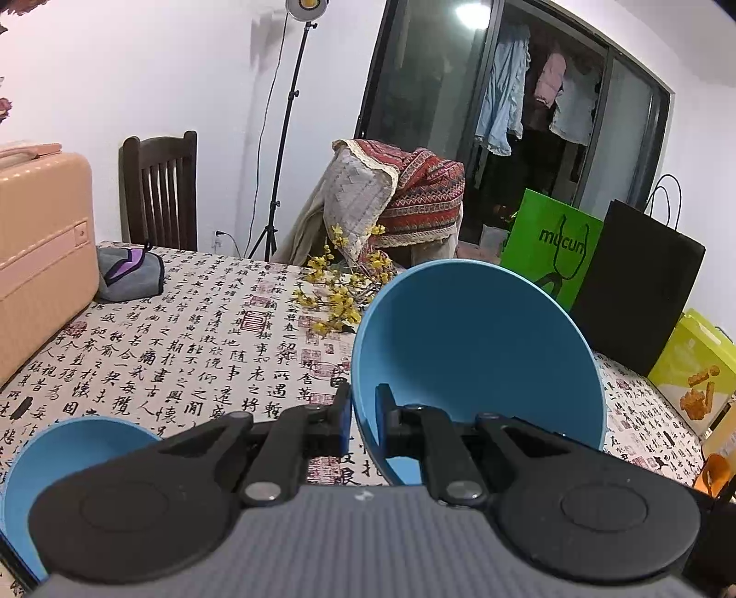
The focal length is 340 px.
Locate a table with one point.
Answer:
[193, 349]

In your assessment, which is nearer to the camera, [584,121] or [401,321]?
[401,321]

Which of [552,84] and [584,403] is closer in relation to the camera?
[584,403]

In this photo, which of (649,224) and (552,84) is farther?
(552,84)

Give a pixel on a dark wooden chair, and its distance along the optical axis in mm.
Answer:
(158,193), 817 mm

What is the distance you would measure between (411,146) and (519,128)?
3.537 feet

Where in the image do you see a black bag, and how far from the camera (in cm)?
(639, 280), 55.7 cm

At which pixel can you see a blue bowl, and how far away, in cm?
[478, 363], 21.4 cm

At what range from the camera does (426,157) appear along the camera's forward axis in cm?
105.8

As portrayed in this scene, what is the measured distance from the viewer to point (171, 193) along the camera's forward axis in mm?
892

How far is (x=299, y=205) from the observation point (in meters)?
1.72

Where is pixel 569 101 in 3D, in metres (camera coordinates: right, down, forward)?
(1.766, -1.765, 2.200)

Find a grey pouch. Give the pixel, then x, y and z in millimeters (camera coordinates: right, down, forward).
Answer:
(131,273), at (-402, -56, 492)

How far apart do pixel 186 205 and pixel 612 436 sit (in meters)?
1.25

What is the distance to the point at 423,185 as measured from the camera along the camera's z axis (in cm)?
108.8

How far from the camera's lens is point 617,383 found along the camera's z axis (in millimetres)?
544

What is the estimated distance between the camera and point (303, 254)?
1271 mm

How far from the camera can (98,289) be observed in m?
0.42

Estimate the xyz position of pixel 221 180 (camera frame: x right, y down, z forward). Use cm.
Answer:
(-68.1, -59.8, 146.1)

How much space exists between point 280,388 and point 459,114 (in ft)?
6.53

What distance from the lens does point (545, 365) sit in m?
0.19

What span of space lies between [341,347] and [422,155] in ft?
2.71

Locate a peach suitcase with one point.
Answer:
(41, 257)
